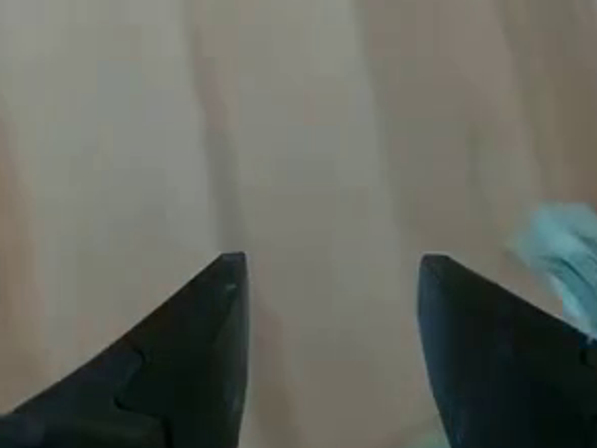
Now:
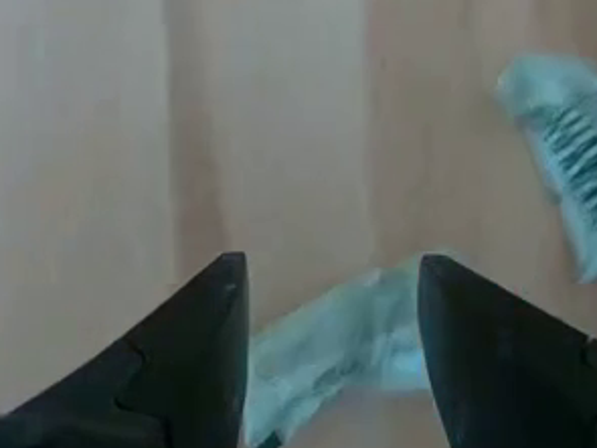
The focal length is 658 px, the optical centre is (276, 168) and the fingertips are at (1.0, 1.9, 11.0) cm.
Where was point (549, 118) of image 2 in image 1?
[564, 262]
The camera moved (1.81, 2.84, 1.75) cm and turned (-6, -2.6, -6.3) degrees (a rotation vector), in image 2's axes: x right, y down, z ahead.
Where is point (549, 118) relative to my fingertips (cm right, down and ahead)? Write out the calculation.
In image 1: (564, 262)
Lens distortion: small
With the camera's turn undone = (564, 262) rotated by (6, 2.6, 6.3) degrees = (588, 227)
Shift in y = 227 - 118 = 109 px
Pixels from centre = 227 - 168 = 59 px
Depth = (focal length * move down - pixels from centre * move ahead) / shift = (658 * 2.84 - 59 * 1.75) / 109 = (1868.72 - 103.25) / 109 = 1765.47 / 109 = 16.2 cm
Right of the camera = (x - centre x) * depth / focal length = (549 - 276) * 16.2 / 658 = 6.7 cm
Down from the camera = (y - centre y) * depth / focal length = (118 - 168) * 16.2 / 658 = -1.2 cm
From the fingertips = (right, down, depth) - fingertips = (6.7, -1.2, 16.2) - (1.0, 1.9, 11.0) = (5.7, -3.1, 5.2) cm
Between the fingers? no
